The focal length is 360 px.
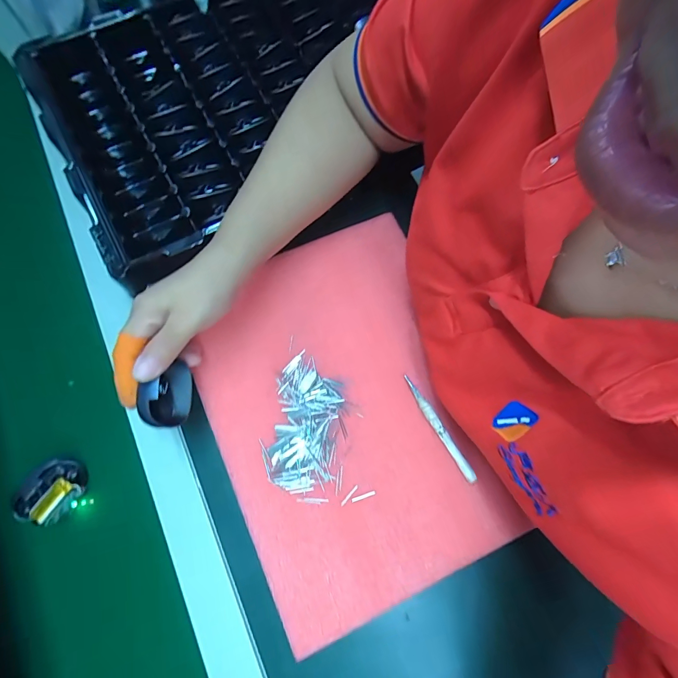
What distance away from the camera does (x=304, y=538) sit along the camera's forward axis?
317 millimetres

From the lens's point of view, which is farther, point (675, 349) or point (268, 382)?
point (268, 382)

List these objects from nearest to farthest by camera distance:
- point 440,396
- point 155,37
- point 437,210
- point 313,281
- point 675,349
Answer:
1. point 675,349
2. point 437,210
3. point 440,396
4. point 313,281
5. point 155,37

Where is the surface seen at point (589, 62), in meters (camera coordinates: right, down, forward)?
(0.112, -0.124, 0.161)

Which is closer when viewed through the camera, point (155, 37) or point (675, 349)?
point (675, 349)

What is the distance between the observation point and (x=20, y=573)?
49.1cm

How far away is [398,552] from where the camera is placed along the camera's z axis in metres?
0.315

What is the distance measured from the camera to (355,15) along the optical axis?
18.02 inches

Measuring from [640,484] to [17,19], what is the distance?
0.731 meters

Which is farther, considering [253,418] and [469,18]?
[253,418]

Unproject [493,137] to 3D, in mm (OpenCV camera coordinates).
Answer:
(92, -120, 214)

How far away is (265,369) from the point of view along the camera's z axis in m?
0.355

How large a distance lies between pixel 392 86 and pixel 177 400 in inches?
11.66

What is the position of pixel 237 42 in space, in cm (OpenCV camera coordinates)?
(-12.6, -36.7, 44.5)

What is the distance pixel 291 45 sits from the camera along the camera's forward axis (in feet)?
1.473

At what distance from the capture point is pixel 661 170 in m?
0.072

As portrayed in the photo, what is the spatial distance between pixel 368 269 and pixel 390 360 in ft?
0.330

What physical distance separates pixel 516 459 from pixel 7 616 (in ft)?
2.172

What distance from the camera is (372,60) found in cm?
27.5

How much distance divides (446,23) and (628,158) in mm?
203

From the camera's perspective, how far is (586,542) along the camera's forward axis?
18.2 cm

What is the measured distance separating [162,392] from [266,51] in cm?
43.4

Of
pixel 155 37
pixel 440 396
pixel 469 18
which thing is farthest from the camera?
pixel 155 37
